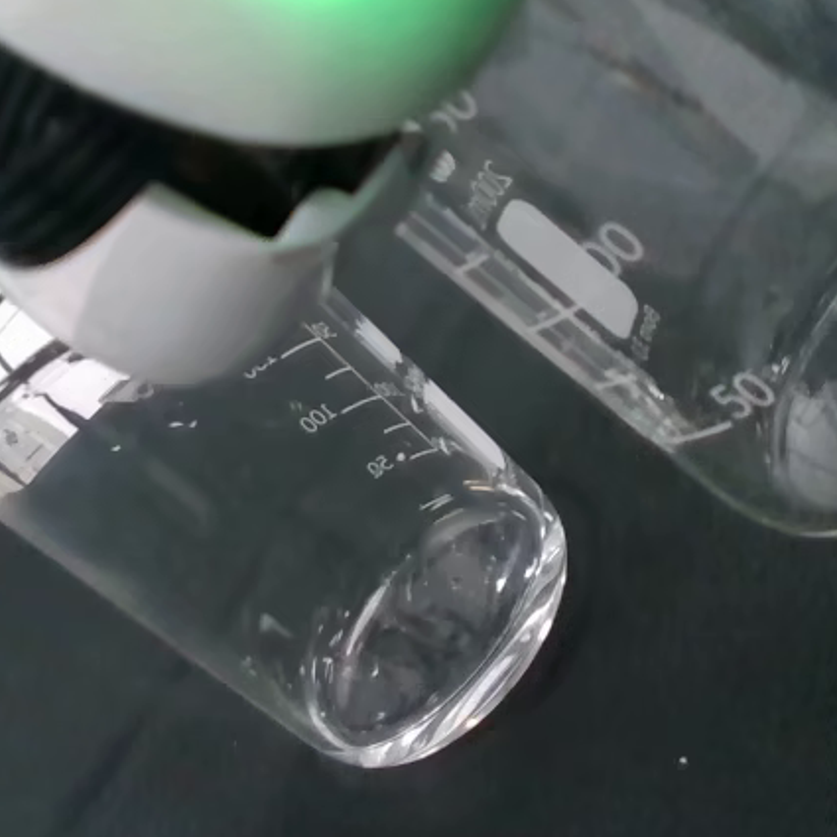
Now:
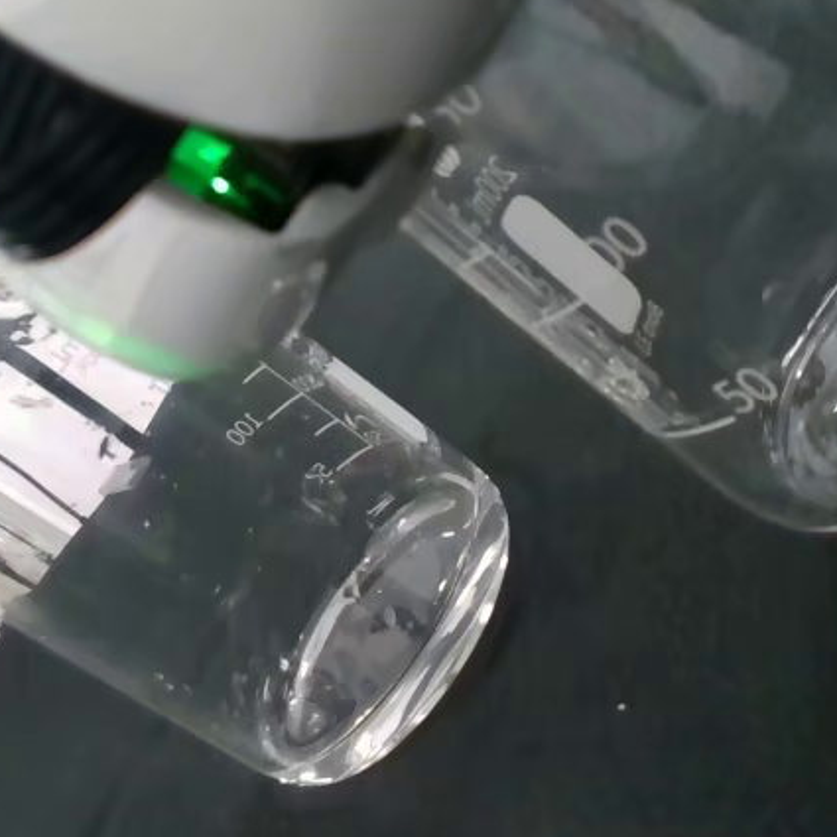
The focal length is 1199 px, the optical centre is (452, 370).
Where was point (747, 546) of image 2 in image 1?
[818, 624]
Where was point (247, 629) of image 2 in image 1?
[310, 618]
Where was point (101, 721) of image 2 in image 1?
[113, 645]
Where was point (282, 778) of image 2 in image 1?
[329, 755]
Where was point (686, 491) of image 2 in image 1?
[754, 552]
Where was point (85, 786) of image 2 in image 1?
[101, 711]
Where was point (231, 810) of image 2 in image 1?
[269, 771]
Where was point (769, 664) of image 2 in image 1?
out of view
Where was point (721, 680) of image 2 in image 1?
[791, 754]
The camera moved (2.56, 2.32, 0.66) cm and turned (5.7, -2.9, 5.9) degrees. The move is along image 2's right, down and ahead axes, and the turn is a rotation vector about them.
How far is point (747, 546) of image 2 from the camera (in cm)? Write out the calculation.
In image 1: (818, 624)
Lens distortion: small
Without the rotation = (818, 624) rotated by (-5.7, 2.9, -5.9) degrees = (927, 713)
Shift in x = 927 - 747 = 180 px
Pixels from centre = 927 - 452 = 475 px
Depth = (focal length × move right - pixels from centre × move ahead) / shift = (1199 × 2.56 - 475 × 0.66) / 180 = (3069.44 - 313.5) / 180 = 2755.94 / 180 = 15.3 cm
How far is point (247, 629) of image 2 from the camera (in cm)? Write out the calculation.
In image 1: (310, 618)
Lens distortion: small
Without the rotation = (310, 618) rotated by (-5.7, 2.9, -5.9) degrees = (401, 755)
Shift in x = 401 - 247 = 154 px
Pixels from centre = 401 - 452 = -51 px
Depth = (focal length × move right - pixels from centre × move ahead) / shift = (1199 × 2.56 - (-51) × 0.66) / 154 = (3069.44 - (-33.66)) / 154 = 3103.1 / 154 = 20.1 cm
